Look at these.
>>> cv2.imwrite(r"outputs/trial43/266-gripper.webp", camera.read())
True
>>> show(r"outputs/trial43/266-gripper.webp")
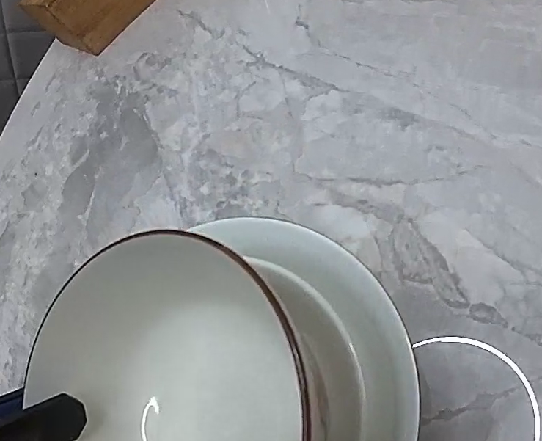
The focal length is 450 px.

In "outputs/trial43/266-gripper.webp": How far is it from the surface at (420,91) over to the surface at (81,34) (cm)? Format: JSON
{"estimate_cm": 31.9}
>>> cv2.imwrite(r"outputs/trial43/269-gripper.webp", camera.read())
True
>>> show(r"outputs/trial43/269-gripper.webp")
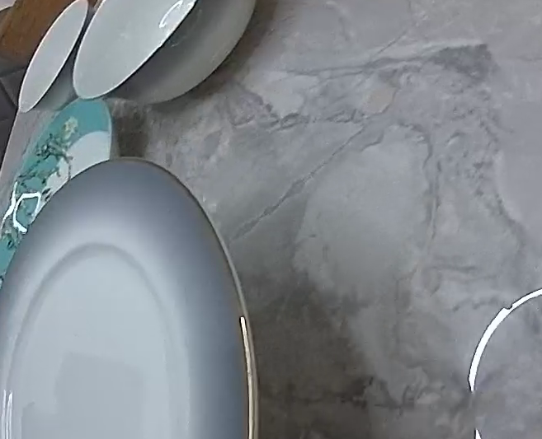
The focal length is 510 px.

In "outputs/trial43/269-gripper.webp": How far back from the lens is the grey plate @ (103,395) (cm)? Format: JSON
{"estimate_cm": 15.7}
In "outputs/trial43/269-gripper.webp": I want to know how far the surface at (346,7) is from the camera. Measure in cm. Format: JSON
{"estimate_cm": 24.4}
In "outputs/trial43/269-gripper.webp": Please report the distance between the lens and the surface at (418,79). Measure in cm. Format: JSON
{"estimate_cm": 20.2}
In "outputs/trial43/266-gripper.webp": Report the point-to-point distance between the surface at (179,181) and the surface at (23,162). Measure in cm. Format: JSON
{"estimate_cm": 20.7}
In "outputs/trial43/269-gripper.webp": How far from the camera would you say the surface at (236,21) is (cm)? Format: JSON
{"estimate_cm": 26.7}
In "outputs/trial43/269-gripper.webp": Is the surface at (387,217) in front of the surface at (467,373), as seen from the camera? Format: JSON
{"estimate": false}
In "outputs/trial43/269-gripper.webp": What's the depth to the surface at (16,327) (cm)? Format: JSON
{"estimate_cm": 21.2}
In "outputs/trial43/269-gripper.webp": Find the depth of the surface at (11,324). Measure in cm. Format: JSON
{"estimate_cm": 21.4}
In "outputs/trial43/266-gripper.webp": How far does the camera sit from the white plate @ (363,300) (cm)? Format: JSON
{"estimate_cm": 14.3}
